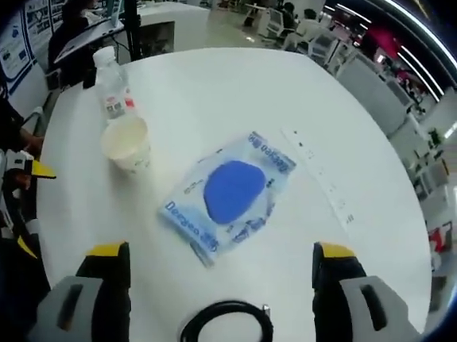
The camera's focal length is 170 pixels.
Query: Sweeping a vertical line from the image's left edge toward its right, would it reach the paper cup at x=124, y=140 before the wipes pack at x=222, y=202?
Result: Yes.
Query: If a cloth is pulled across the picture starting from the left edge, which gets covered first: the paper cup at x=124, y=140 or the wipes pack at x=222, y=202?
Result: The paper cup.
